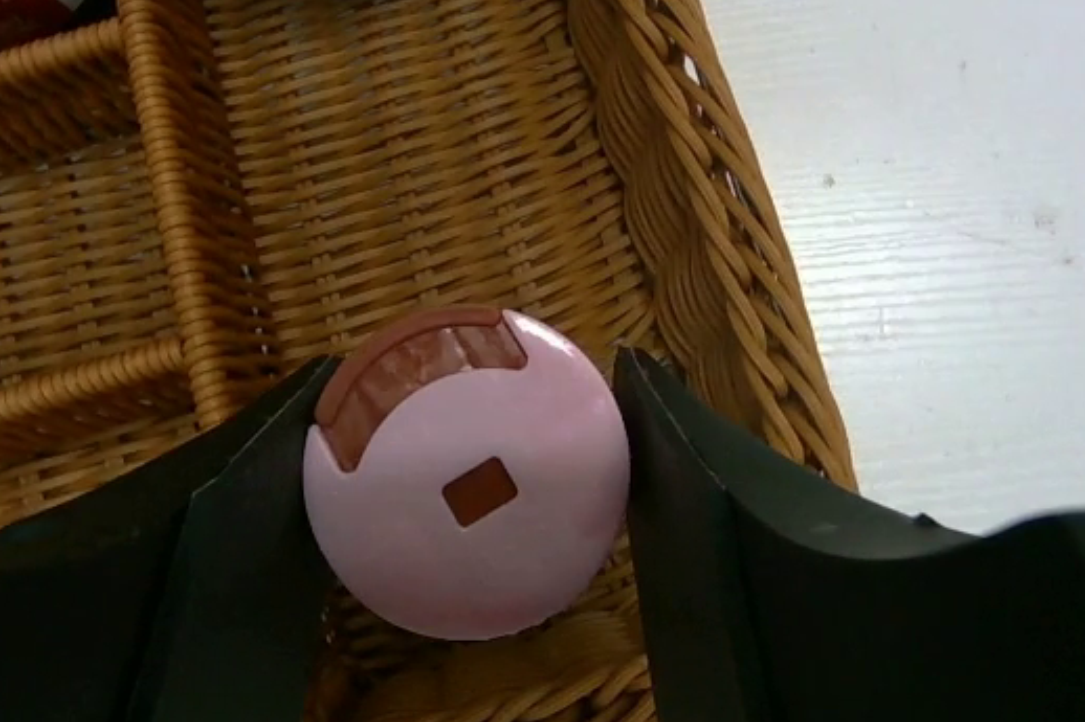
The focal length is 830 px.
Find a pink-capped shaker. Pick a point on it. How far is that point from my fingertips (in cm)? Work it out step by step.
Where the fingertips would meet: at (480, 371), depth ≈ 14.9 cm
Pink-capped shaker: at (468, 484), depth ≈ 11.4 cm
Forward = object depth − fingertip depth = 11.4 − 14.9 = -3.5 cm
Right of the fingertips ≈ -0.1 cm
Down from the fingertips ≈ 1.1 cm
Straight-line distance = √(forward² + right² + down²) = √((-3.5)² + (-0.1)² + 1.1²) = 3.7 cm
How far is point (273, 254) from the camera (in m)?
0.236
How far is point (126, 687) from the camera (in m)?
0.067
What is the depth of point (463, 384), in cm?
11.6
